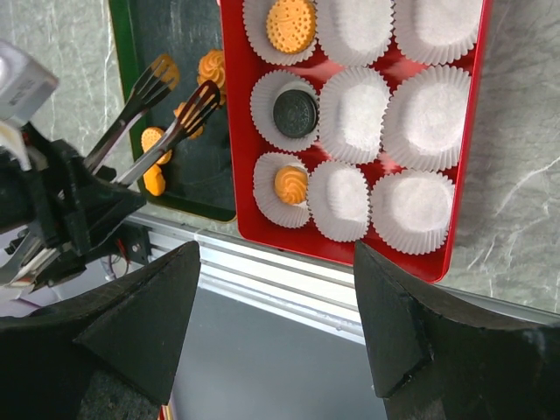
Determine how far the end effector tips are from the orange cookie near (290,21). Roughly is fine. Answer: 0.24 metres.
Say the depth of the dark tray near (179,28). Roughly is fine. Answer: 0.39 metres.
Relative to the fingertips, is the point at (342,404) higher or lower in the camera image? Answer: Lower.
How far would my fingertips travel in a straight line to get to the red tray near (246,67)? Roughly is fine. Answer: 0.23 metres.
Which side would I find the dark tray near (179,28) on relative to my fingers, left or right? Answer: Left.
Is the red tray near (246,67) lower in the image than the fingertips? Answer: No.
